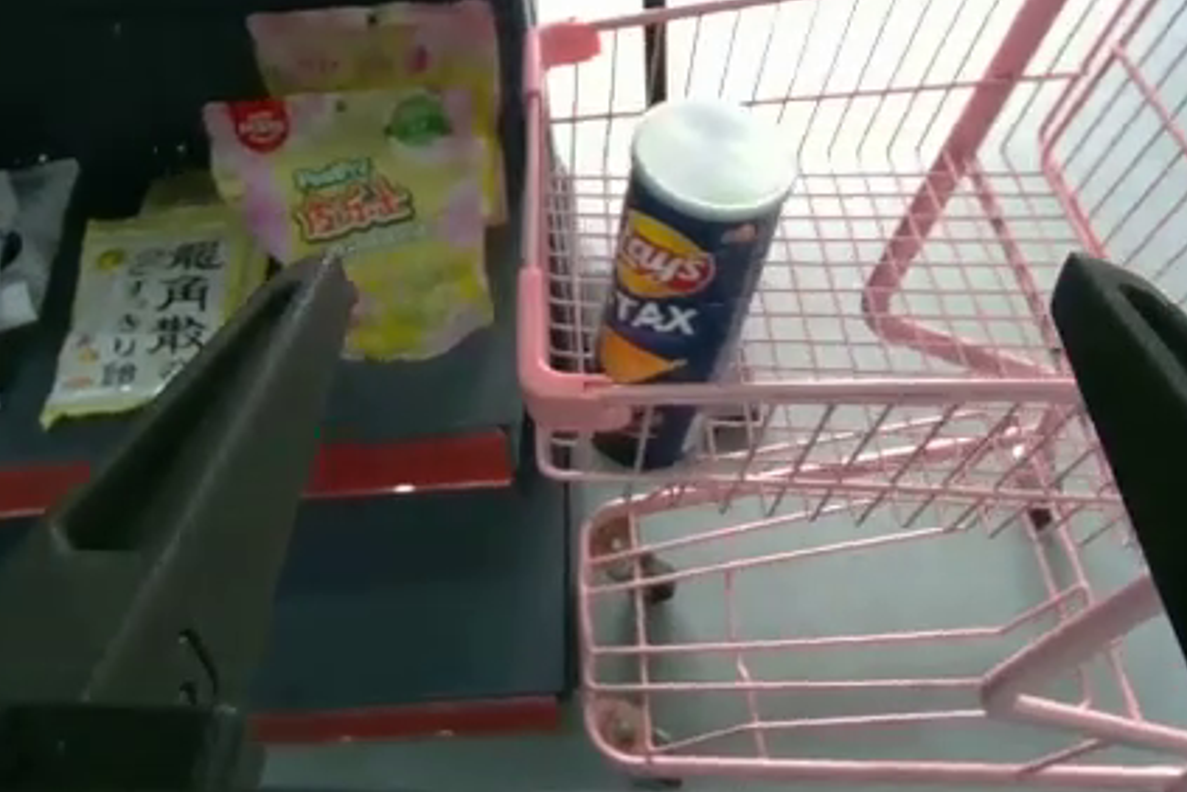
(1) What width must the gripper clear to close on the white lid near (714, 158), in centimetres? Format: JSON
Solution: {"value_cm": 6.5}
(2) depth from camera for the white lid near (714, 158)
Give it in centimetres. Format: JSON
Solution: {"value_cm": 37.2}
